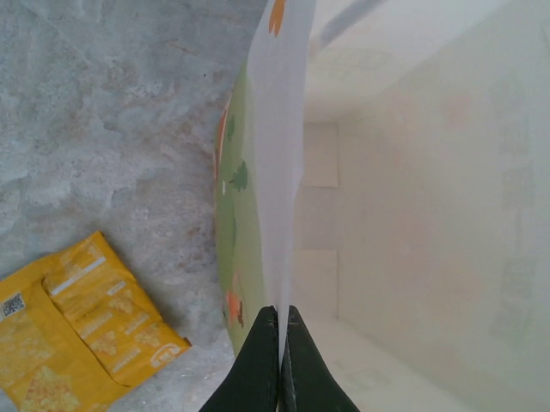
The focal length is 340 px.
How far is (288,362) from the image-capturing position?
64mm

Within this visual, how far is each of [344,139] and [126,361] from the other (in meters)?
0.253

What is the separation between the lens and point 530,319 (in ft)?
0.487

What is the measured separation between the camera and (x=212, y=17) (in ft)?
1.092

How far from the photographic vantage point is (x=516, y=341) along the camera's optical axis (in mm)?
151

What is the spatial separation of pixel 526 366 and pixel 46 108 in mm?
376

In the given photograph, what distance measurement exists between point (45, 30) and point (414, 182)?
1.094ft

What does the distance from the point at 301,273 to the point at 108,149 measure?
8.18 inches

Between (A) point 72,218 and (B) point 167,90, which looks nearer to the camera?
(A) point 72,218

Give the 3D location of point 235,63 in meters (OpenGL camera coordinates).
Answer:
(-0.038, 0.145, -0.337)

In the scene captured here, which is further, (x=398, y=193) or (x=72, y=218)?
(x=72, y=218)

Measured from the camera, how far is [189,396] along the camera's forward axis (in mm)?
311

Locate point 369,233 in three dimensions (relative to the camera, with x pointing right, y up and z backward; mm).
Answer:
(70, -19, -245)

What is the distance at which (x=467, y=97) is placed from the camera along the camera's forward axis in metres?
0.169

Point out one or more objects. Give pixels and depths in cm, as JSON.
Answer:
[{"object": "paper bag", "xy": [404, 215], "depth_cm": 21.4}]

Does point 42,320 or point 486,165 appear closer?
point 486,165

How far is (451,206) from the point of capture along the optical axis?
0.593ft

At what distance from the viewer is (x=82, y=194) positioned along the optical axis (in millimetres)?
296
